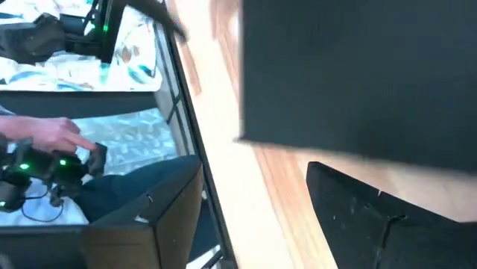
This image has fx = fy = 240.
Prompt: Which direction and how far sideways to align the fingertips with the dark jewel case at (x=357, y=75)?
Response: 4.5 cm to the right

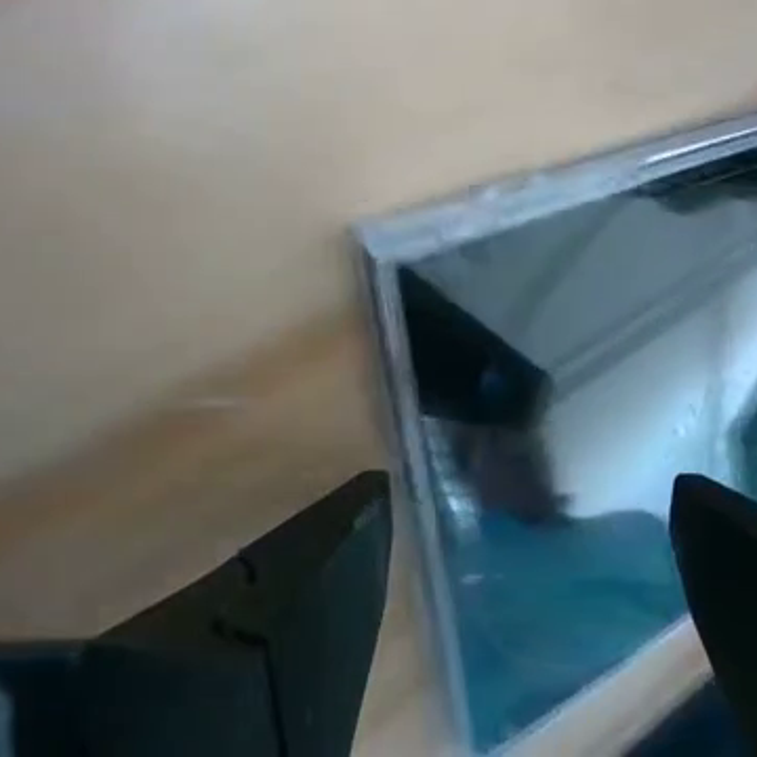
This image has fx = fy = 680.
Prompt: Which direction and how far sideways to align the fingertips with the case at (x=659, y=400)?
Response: 2.7 cm to the right

